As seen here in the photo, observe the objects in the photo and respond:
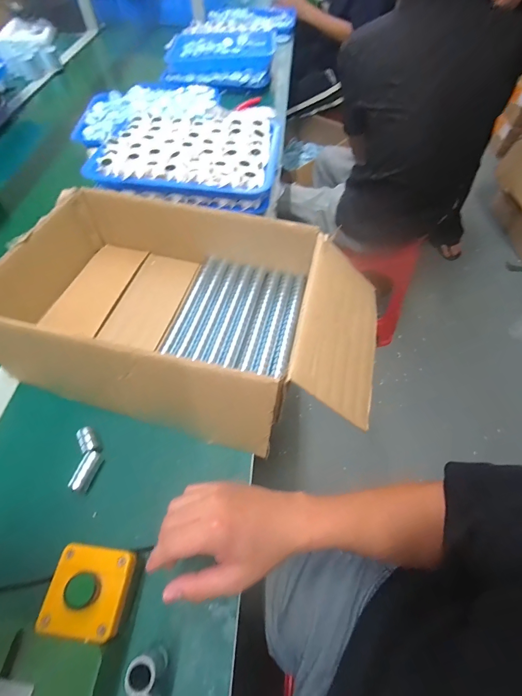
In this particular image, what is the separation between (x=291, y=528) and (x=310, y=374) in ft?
0.506

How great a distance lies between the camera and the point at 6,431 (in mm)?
453

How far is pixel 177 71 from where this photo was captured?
1047mm

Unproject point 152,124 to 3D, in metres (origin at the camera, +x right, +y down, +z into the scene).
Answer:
(-0.218, -0.449, 0.678)

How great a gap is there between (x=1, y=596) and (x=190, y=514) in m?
0.246

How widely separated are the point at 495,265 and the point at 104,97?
177.0 cm

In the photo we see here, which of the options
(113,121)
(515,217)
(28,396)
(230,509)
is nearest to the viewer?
(230,509)

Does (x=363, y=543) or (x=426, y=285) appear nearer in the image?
(x=363, y=543)

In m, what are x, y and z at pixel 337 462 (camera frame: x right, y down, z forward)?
(0.259, 0.389, 1.148)

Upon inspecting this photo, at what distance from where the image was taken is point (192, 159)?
59.6 centimetres

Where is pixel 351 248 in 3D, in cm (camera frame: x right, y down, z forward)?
(29.2, -32.2, 109.4)

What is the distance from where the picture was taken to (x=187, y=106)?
2.741ft

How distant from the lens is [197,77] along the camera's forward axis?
1035 millimetres

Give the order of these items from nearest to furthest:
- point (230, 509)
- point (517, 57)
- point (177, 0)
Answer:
point (230, 509), point (517, 57), point (177, 0)

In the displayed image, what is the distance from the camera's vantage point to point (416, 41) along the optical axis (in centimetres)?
78.2

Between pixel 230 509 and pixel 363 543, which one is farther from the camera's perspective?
pixel 363 543

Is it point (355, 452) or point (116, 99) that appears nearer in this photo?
point (116, 99)

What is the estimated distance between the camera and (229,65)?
103.7 cm

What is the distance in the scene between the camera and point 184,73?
3.433ft

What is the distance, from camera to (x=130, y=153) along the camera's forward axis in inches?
23.69

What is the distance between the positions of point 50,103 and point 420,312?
170.0cm

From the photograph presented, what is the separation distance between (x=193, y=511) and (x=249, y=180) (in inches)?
20.04

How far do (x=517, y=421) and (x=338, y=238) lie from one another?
1.327m
